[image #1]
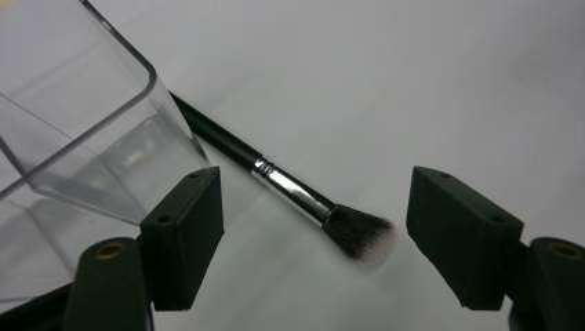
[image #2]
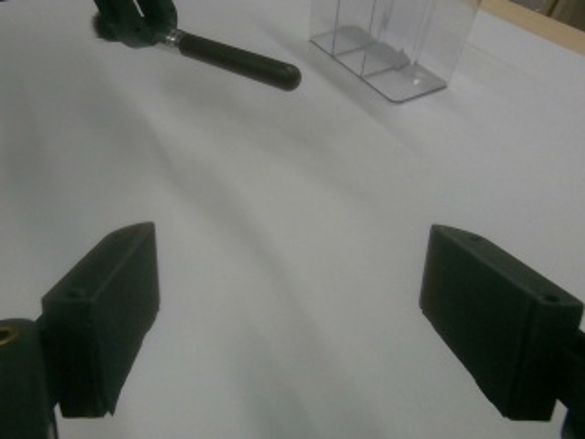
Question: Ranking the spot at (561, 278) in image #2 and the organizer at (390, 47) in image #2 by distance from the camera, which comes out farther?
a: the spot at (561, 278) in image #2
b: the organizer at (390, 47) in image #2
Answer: b

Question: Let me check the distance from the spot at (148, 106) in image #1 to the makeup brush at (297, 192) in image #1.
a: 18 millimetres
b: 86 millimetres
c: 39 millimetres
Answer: b

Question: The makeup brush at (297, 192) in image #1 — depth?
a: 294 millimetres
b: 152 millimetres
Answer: b

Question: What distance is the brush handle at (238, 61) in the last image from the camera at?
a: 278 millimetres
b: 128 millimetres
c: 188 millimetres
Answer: c

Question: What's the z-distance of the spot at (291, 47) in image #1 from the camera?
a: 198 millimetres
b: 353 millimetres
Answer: a

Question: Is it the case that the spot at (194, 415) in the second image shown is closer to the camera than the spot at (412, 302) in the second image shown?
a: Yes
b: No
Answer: a

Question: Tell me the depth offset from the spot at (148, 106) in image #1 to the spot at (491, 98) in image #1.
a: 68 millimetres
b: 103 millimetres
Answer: b

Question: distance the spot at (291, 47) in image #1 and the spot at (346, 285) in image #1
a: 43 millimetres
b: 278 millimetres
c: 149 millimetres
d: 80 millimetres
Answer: c

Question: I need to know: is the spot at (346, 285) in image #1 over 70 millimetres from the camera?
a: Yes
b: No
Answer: a

